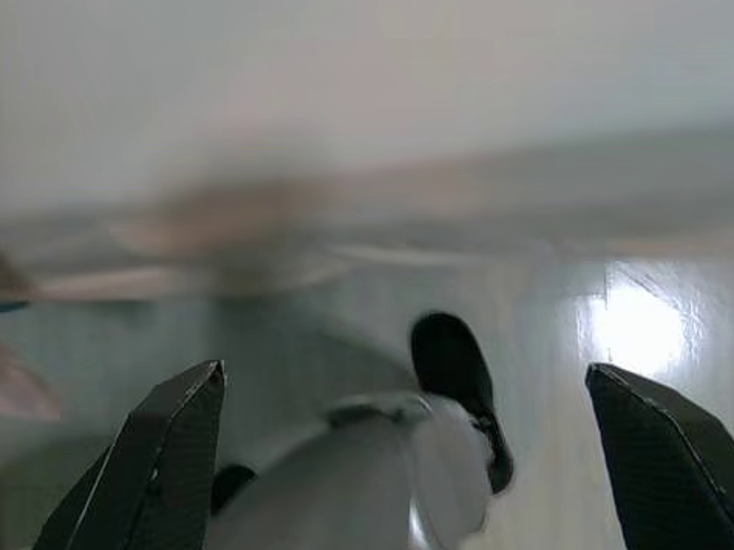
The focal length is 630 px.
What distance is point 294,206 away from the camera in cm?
24.5

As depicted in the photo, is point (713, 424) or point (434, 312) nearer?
point (713, 424)

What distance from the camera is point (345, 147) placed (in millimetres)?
223

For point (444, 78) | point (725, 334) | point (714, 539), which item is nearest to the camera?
point (714, 539)

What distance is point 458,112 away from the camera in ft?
0.687

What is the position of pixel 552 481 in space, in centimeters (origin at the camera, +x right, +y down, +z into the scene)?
(17.8, 19.9, 59.8)

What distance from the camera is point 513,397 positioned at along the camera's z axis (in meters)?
0.610

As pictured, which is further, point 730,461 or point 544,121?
point 544,121

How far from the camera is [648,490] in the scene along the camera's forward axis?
3.53 inches

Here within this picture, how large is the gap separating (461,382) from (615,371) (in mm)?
498

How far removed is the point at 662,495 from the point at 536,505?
0.564 m

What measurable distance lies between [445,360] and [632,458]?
0.516 m

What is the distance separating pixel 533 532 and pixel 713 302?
274mm

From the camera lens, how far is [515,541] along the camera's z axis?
0.604 m

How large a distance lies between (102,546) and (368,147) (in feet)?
0.573

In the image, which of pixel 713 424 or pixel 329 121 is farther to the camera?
pixel 329 121

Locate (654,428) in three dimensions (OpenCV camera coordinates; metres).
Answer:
(0.041, 0.022, 0.089)

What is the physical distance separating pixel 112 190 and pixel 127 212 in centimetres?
1.1

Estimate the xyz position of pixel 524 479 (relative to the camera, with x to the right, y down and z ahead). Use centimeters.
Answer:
(15.3, 19.9, 60.4)

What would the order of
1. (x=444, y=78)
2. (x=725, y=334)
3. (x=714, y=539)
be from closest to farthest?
(x=714, y=539), (x=444, y=78), (x=725, y=334)

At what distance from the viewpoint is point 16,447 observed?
797mm

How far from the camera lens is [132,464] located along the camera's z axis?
77mm

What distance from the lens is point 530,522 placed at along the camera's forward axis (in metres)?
0.601
